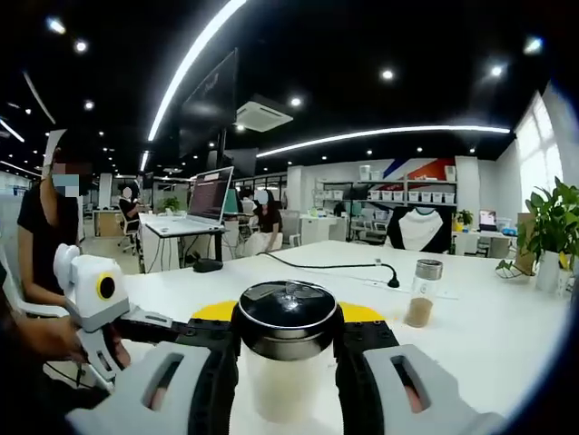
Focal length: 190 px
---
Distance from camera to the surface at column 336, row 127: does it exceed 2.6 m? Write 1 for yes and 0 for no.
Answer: 1
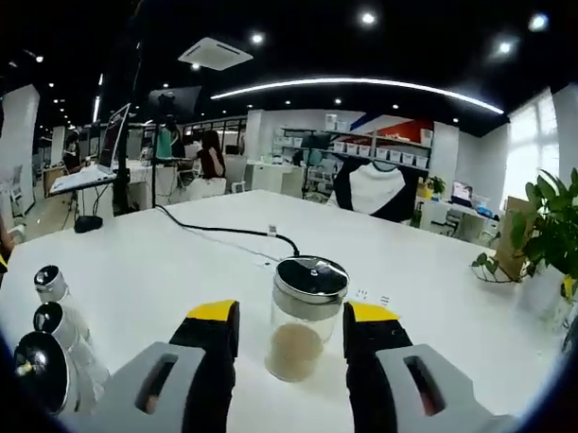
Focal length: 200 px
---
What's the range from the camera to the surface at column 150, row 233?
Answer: 0.4 m.
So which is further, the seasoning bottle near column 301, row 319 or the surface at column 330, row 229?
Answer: The surface at column 330, row 229.
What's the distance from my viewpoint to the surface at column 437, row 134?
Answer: 3.4 m.
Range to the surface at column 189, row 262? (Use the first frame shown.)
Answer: 2.3 m.
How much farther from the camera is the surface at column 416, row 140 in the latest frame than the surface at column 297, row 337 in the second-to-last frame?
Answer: 3.7 m.
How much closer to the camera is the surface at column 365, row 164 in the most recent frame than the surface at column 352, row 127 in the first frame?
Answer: 2.8 m.
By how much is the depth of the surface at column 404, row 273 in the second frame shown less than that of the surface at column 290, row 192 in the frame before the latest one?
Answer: 5.7 m.
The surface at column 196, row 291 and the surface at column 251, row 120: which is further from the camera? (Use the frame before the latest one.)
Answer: The surface at column 251, row 120.
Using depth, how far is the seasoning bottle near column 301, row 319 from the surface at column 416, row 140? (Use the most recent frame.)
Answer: 5.0 m.
